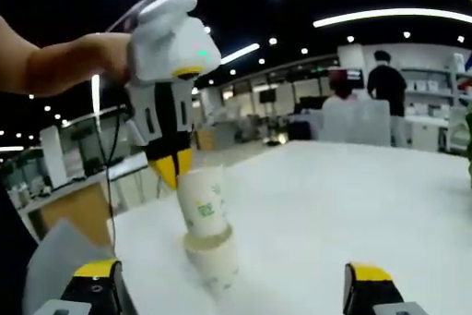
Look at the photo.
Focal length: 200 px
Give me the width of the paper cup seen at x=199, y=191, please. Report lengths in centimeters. 5.4 cm.
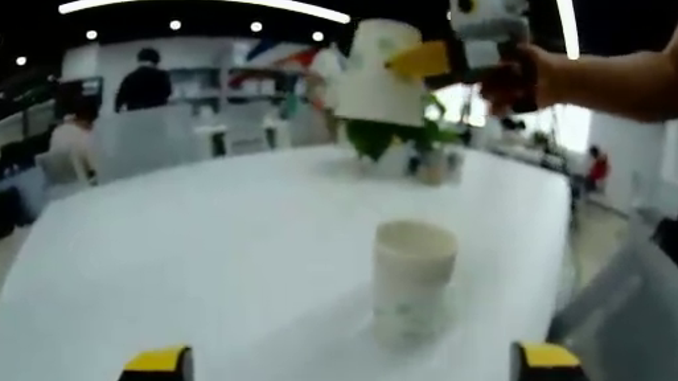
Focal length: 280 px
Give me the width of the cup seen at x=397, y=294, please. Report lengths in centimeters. 6.4 cm.
